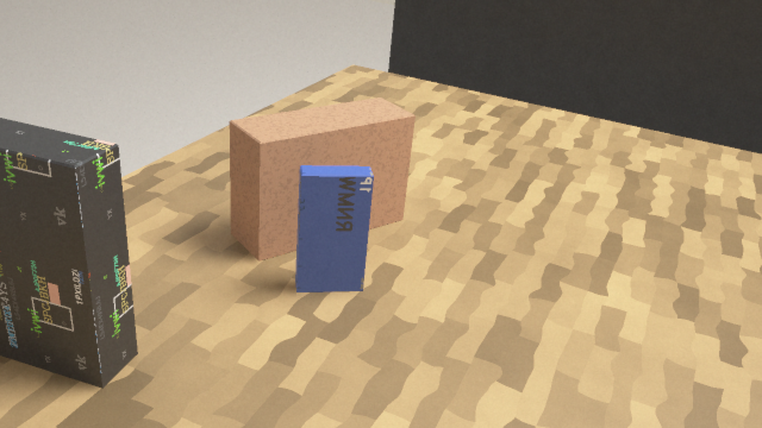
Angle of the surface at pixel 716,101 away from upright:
0 deg
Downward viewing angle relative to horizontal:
28 deg
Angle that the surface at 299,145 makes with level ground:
90 deg
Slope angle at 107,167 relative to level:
90 deg
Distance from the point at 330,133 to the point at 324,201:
5.9cm
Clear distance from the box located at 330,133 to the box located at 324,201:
2.9cm
